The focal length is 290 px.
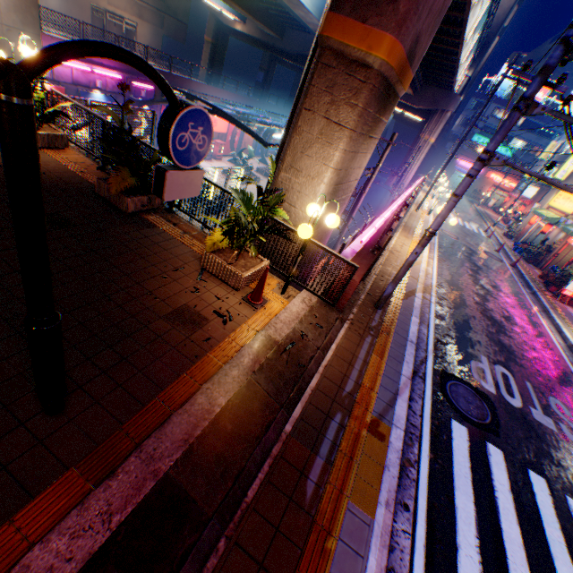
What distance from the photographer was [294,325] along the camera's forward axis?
5664 millimetres

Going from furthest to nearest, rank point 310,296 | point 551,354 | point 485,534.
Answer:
point 551,354, point 310,296, point 485,534

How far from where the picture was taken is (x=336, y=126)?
5887mm

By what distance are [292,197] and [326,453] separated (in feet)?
17.5

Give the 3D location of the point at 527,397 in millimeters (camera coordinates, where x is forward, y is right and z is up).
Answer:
(7523, 6336, -2904)

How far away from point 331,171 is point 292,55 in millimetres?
38409

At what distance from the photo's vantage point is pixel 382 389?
5.50 meters

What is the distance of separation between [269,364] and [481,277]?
47.8 feet

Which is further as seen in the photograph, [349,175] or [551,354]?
[551,354]

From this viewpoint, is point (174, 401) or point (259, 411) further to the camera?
point (259, 411)

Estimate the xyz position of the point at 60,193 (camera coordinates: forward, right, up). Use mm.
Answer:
(6402, -5052, 2071)

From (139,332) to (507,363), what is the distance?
989 centimetres

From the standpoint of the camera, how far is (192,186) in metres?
2.99

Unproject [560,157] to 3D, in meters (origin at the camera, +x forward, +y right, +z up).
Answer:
(36.84, 35.29, 16.64)

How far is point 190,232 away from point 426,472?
684 cm

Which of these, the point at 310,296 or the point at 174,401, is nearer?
the point at 174,401

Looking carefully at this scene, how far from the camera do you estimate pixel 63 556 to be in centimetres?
231

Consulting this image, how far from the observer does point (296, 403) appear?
14.9ft

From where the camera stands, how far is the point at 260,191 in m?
5.13

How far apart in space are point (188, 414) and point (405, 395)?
4.10 m

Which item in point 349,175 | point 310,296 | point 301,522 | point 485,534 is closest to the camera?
point 301,522

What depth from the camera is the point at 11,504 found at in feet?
8.13

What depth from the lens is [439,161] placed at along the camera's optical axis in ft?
195
